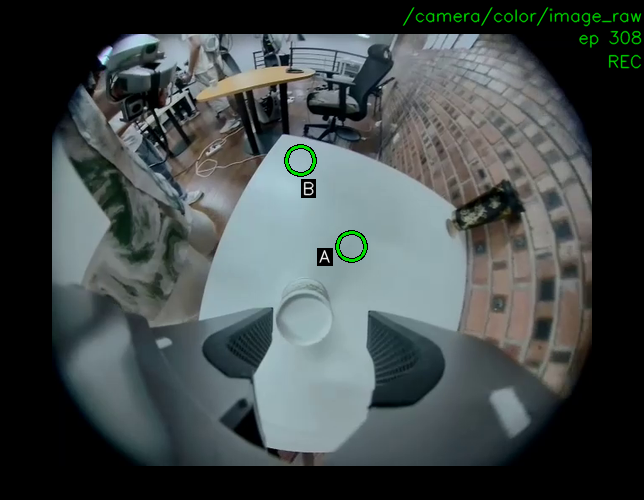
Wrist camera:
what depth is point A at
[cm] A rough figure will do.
23 centimeters
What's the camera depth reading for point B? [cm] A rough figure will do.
25 centimeters
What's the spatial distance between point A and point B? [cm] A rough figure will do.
21 centimeters
